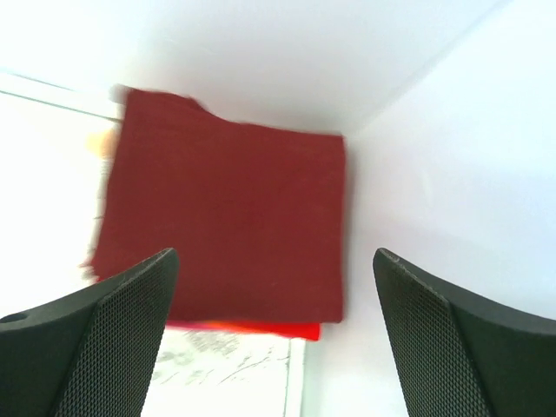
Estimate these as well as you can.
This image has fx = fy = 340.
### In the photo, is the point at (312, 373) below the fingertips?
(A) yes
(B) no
(A)

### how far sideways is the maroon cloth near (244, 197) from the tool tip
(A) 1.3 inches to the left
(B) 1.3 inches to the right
(A)

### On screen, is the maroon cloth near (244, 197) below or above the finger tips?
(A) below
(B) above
(B)

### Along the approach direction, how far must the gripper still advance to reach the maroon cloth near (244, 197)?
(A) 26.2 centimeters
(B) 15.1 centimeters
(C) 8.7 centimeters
(B)

